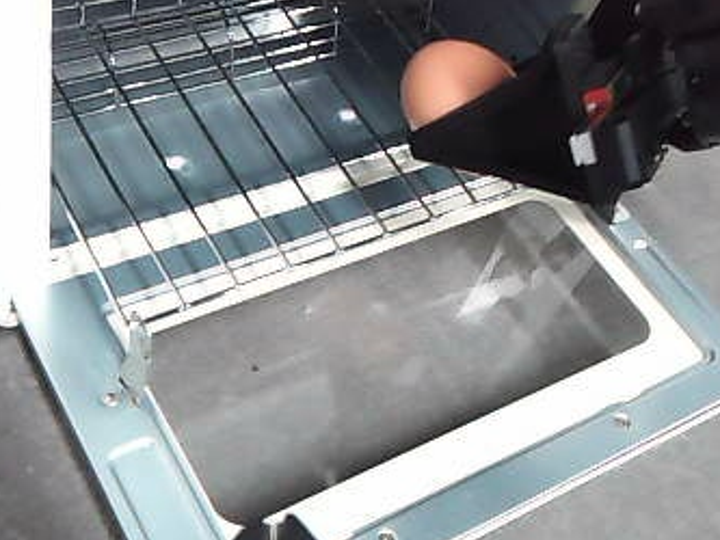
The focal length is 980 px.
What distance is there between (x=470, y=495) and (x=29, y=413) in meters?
0.180

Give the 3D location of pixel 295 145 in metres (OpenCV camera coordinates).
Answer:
(-0.033, -0.063, 0.500)

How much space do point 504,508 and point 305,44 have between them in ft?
0.939

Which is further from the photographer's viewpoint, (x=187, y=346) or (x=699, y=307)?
(x=699, y=307)

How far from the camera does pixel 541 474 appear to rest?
38.9 cm

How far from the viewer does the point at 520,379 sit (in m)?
0.470

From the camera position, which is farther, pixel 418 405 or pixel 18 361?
pixel 418 405

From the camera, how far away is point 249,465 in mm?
406

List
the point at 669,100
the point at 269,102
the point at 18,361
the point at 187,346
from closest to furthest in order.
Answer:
the point at 669,100
the point at 18,361
the point at 187,346
the point at 269,102

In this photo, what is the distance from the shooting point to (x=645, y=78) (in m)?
0.368

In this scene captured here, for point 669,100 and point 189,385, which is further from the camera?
point 189,385

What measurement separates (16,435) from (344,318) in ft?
0.522

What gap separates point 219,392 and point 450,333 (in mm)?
119

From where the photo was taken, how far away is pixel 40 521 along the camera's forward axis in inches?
14.44

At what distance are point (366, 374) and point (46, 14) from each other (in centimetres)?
23.4

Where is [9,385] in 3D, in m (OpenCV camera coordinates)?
(-0.145, 0.048, 0.396)

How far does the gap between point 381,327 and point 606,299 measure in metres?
0.126

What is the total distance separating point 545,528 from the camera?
16.78 inches

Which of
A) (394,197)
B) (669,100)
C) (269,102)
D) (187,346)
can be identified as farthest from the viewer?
(269,102)

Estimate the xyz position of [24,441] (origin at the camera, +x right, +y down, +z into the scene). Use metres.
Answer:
(-0.135, 0.069, 0.384)

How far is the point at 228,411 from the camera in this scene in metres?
0.417

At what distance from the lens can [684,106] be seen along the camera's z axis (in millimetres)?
372

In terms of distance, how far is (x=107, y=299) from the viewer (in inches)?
15.38
